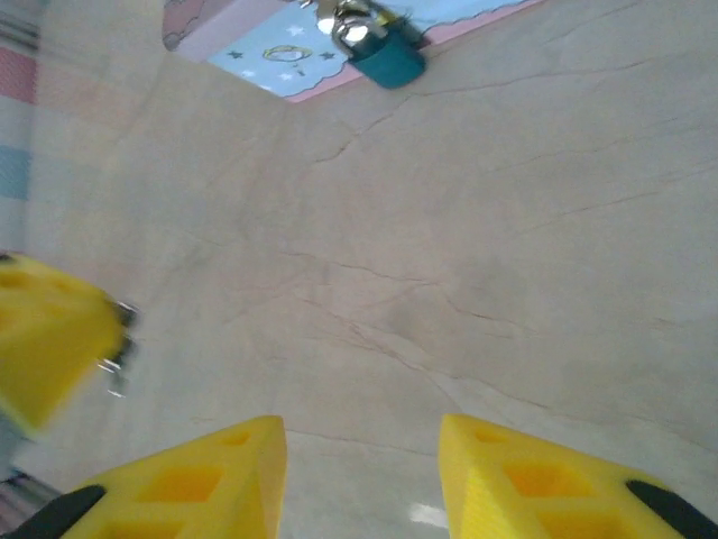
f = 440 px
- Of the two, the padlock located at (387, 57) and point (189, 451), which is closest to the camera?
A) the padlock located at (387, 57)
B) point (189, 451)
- B)
